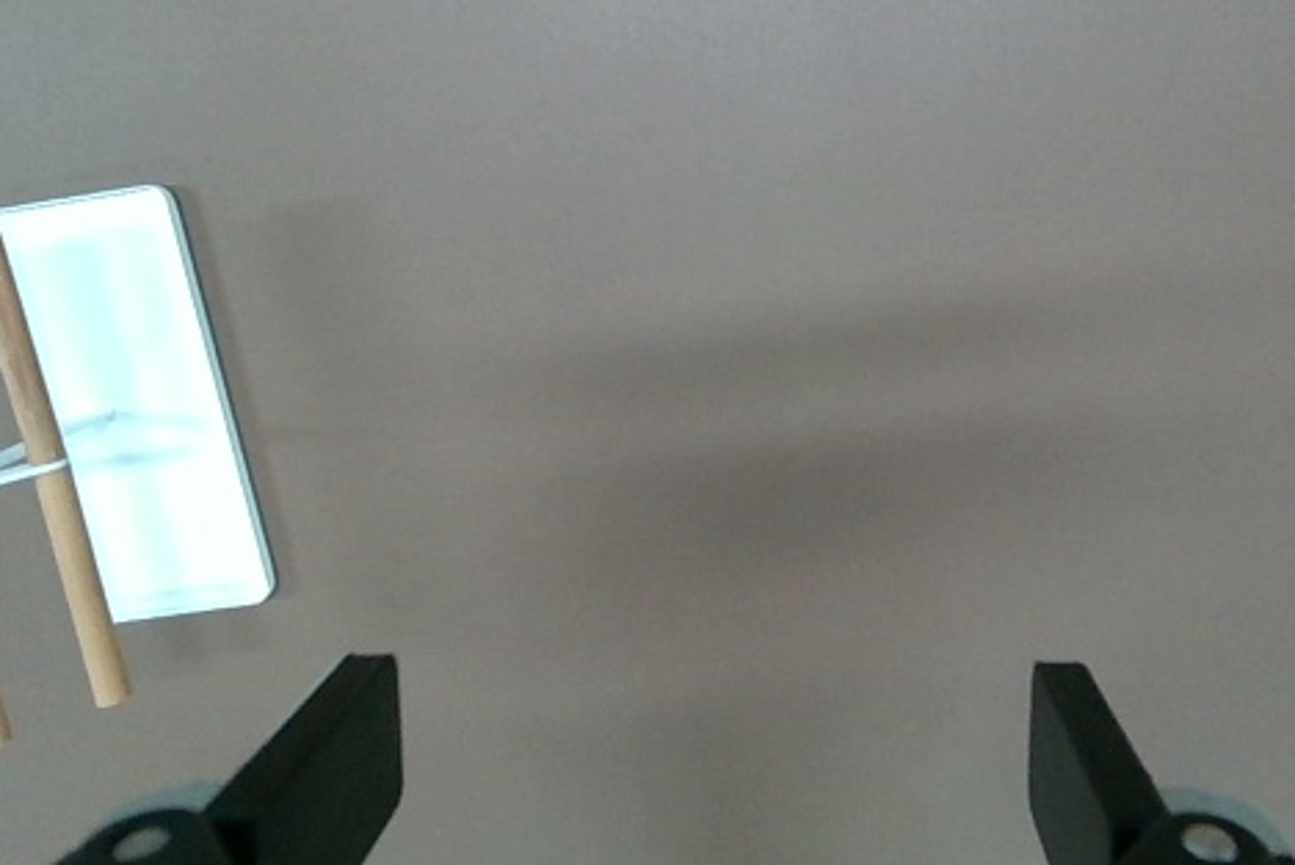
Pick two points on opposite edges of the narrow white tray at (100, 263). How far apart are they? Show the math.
Real span ≈ 24.1 cm
Opposite edges: (83, 198), (198, 610)
Apparent span = √((198 − 83)² + (610 − 198)²) = 428 px
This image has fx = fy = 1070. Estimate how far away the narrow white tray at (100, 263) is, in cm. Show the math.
Distance from the camera = focal length × real span / apparent span = 1070 × 24.1 / 428 = 60.2 cm
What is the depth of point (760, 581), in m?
0.599
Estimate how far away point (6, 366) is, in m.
0.482
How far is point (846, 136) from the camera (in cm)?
55.4
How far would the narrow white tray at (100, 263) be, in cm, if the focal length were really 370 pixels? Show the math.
Distance from the camera = focal length × real span / apparent span = 370 × 24.1 / 428 = 20.8 cm
